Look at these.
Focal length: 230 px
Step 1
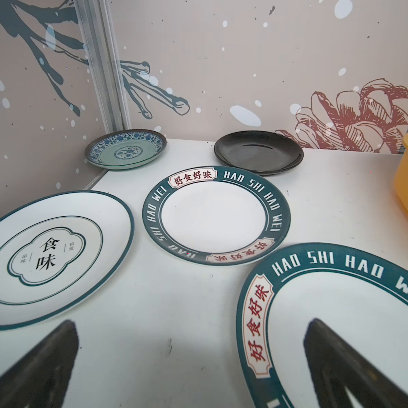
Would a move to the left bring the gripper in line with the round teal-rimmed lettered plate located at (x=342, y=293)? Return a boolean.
false
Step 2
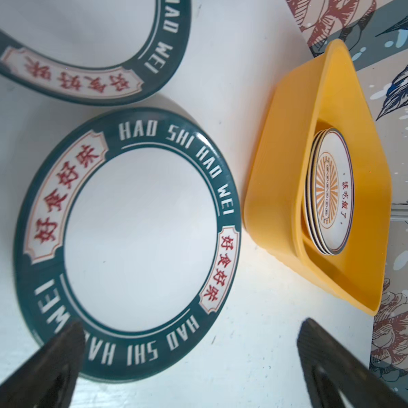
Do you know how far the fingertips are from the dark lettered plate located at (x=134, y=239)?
9.4 cm
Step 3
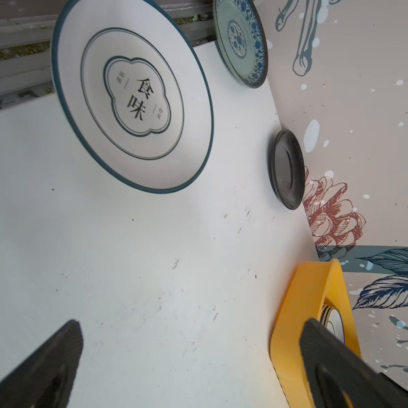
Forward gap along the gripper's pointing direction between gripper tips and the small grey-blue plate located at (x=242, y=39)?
38.6 cm
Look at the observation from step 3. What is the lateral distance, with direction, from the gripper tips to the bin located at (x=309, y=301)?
right: 20.9 cm
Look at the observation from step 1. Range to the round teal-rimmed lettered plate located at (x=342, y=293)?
21.3 cm
